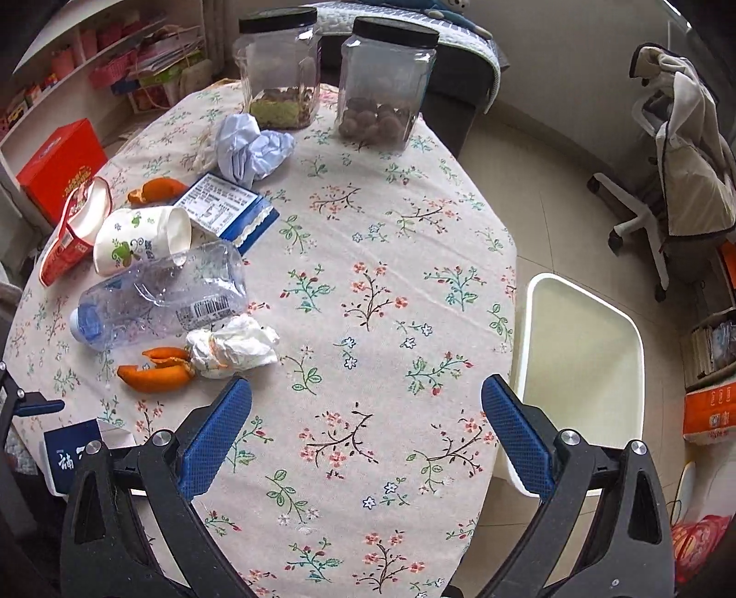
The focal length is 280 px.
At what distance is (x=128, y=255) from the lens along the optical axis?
16.4cm

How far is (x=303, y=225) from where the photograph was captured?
0.801ft

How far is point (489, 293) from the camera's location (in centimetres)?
23.7

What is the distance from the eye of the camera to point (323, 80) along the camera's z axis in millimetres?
472

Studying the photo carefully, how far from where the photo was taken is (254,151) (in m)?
0.23

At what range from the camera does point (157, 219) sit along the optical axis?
0.577 ft

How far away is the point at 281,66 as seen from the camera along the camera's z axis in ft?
0.74

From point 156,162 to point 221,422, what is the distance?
14.88 inches

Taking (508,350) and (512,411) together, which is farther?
(508,350)

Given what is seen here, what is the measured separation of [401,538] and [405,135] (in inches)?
15.38

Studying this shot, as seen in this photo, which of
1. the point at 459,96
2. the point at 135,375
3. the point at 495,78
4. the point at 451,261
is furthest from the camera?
the point at 459,96

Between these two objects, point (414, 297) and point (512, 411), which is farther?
point (414, 297)

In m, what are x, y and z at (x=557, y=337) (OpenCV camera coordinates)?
(0.218, 0.042, 0.274)

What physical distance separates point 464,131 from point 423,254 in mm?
450

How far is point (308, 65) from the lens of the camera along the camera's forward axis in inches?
9.47

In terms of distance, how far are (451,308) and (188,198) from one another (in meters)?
0.27

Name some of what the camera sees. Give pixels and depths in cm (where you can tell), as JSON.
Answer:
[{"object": "blue box", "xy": [73, 454]}, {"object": "white bin", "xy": [581, 363]}, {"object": "red box", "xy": [60, 166]}, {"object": "office chair", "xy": [681, 175]}, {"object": "blue-and-white carton", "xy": [226, 209], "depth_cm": 22.2}]

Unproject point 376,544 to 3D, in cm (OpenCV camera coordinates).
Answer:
(0.6, 16.9, 14.3)
